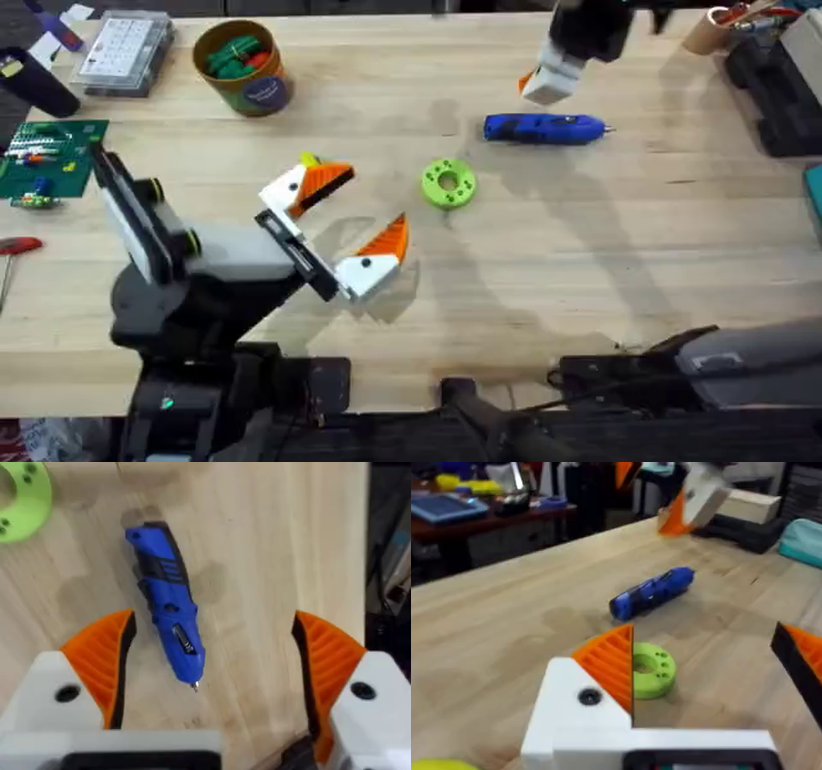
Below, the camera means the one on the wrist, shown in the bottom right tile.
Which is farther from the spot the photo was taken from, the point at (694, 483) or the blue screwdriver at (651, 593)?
The blue screwdriver at (651, 593).

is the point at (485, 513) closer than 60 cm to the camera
No.

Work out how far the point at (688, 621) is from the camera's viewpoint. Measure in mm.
522 mm.

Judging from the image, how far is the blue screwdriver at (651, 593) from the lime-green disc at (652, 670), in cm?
16.1 cm.

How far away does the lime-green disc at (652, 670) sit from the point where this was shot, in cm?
40.8 cm.

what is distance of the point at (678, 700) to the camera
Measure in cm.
37.5 cm.

